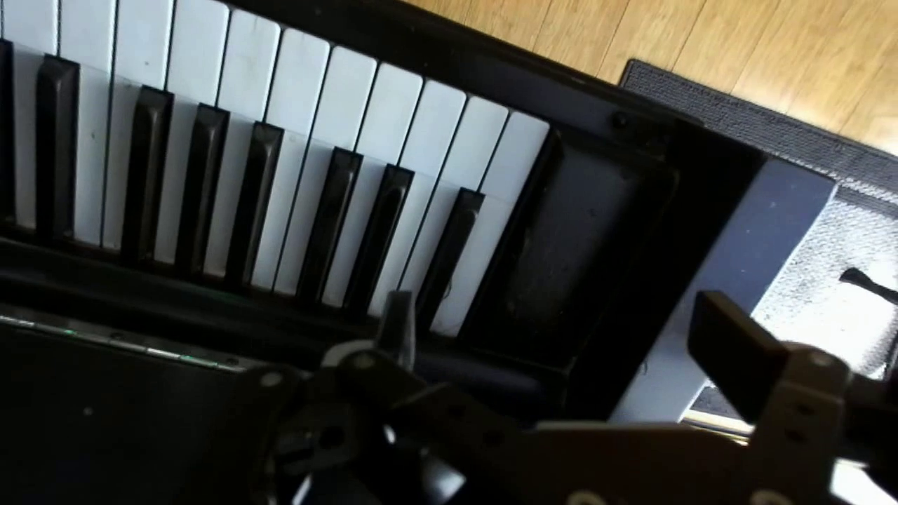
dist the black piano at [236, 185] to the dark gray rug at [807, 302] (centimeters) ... 143
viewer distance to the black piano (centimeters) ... 28
